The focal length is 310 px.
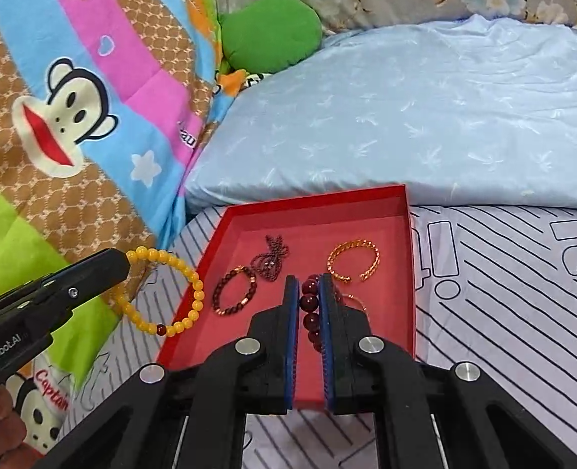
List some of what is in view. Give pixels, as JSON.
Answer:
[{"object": "gold bangle", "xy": [353, 259]}, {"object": "dark red bracelet", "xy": [309, 302]}]

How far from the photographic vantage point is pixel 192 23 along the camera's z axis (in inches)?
23.38

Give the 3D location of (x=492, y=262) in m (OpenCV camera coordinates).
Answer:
(0.209, 0.033, 0.270)

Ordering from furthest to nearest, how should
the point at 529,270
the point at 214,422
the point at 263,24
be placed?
the point at 263,24
the point at 529,270
the point at 214,422

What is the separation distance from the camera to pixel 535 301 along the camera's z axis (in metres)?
0.22

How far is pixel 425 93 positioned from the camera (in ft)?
1.58

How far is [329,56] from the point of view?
2.687 feet

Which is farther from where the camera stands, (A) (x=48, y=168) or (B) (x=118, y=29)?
(B) (x=118, y=29)

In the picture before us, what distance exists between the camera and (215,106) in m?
0.70

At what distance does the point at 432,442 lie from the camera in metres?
0.05

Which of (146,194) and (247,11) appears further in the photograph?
(247,11)

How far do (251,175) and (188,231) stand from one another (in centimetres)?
14.0

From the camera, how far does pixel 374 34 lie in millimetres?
825

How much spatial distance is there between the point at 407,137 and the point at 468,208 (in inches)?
5.89

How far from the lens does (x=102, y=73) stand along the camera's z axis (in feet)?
1.43

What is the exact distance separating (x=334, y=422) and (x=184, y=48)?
0.71 meters

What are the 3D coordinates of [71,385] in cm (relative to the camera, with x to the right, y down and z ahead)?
(-32.8, 23.2, 34.1)
